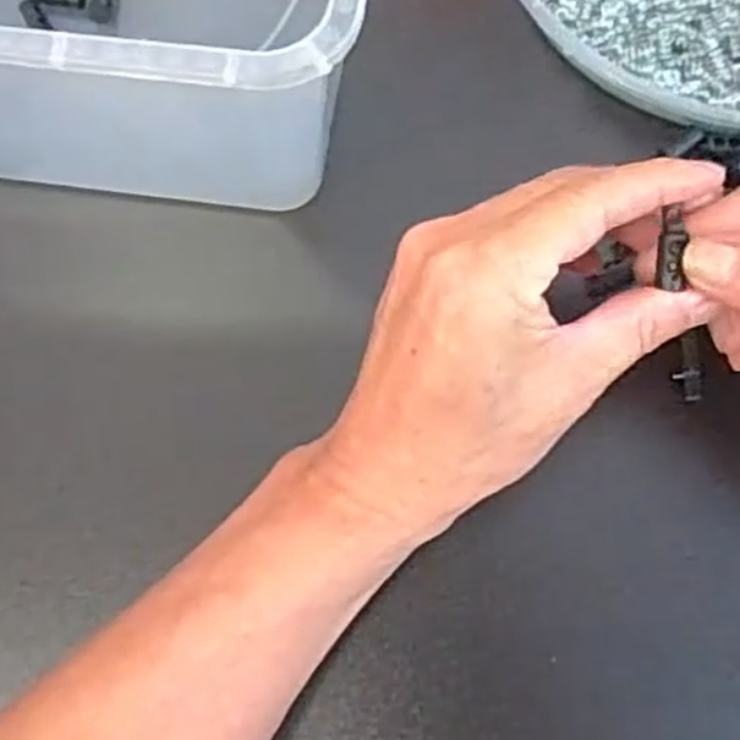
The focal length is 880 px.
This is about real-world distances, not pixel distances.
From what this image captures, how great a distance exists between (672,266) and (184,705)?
0.20 m

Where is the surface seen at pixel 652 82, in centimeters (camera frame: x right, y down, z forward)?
(11.2, -11.4, 33.7)

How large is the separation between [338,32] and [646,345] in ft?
0.44

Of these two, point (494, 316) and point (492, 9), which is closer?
point (494, 316)

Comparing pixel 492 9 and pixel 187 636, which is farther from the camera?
pixel 492 9

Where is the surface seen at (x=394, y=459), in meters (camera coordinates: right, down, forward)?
(0.007, 0.026, 0.266)

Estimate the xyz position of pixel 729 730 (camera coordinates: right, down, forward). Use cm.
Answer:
(13.3, 13.2, 33.5)

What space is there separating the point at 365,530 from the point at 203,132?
22.2cm

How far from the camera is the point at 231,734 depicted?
0.27 m

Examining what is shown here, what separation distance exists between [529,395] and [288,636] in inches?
4.01

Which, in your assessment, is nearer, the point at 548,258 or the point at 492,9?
the point at 548,258

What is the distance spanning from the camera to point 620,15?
1.145ft

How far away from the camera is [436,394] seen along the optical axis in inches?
9.96

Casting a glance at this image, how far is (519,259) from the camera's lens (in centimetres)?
24.0

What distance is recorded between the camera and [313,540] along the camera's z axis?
0.890 feet

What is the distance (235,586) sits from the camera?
0.27 metres

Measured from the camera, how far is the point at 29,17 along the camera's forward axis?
37.3cm

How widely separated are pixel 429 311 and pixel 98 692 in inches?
5.76

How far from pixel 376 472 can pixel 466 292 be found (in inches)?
2.55

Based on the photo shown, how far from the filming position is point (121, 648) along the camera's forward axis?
268 millimetres

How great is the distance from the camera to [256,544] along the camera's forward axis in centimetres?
27.5
